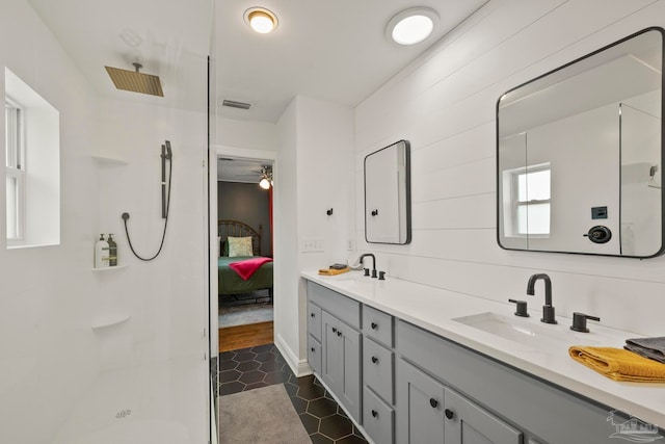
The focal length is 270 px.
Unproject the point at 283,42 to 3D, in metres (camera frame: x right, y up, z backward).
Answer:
(-0.32, 1.17, -1.77)

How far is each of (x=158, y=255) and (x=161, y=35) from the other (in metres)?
1.23

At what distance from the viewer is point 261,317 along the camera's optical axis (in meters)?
3.86

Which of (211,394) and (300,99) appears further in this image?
(300,99)

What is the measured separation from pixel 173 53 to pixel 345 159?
1529 mm

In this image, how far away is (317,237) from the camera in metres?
2.49

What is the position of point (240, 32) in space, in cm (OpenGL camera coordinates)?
(-57, 117, -168)

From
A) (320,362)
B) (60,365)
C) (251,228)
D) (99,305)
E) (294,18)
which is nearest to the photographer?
(60,365)

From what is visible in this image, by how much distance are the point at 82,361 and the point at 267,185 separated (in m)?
4.20

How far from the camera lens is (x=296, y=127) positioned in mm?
2443

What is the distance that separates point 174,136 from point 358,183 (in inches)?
60.4

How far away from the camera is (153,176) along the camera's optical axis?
1.60 m

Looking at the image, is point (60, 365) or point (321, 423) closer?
point (60, 365)

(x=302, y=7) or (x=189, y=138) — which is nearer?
(x=302, y=7)

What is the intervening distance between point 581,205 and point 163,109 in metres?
2.15

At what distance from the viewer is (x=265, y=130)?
9.88 feet

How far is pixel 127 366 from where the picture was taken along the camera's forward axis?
4.67 ft

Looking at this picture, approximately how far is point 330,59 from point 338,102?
0.63m

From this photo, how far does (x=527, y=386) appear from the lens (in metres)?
0.78

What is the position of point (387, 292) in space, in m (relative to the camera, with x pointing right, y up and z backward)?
(0.33, -0.42, -1.64)

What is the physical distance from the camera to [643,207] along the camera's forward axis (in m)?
0.91

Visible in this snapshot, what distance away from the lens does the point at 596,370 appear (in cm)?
69

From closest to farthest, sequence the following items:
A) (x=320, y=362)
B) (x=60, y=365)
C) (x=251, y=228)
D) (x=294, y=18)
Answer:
(x=60, y=365), (x=294, y=18), (x=320, y=362), (x=251, y=228)
